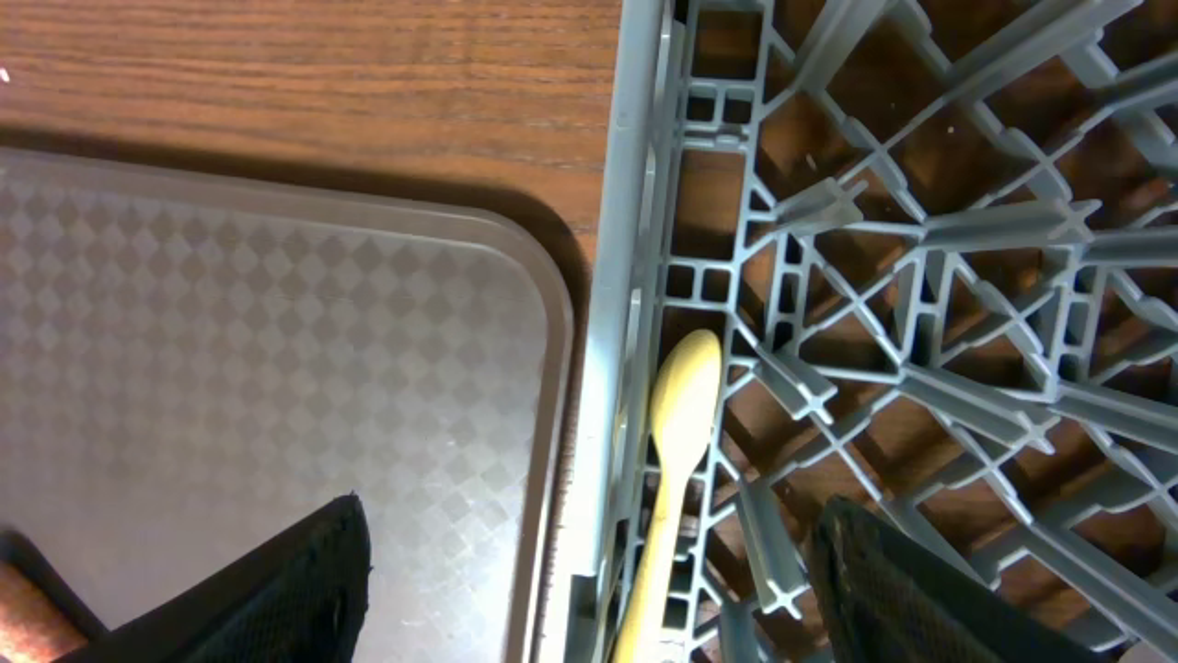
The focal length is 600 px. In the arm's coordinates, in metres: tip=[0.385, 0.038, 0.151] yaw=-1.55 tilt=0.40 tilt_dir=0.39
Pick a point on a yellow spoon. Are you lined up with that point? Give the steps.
Yellow spoon: pixel (685, 395)
Where the gripper would land: (620, 447)
Error right in the image ≈ 0.017 m
Error up in the image ≈ 0.004 m
Image right, in the arm's axes = (cos(yaw), sin(yaw)) = (cos(-1.55), sin(-1.55)) = (0.021, -1.000)
Image up, in the arm's axes = (-sin(yaw), cos(yaw)) = (1.000, 0.021)
Move = error right × image right + error up × image up = 0.017 × (0.021, -1.000) + 0.004 × (1.000, 0.021) = (0.004, -0.017) m
New position = tip + move = (0.385, 0.038) + (0.004, -0.017) = (0.389, 0.021) m
Length of the move = √(0.004² + (-0.017)²) = 0.017 m
Lined up (within 0.02 m)? 0.017 < 0.02, so yes
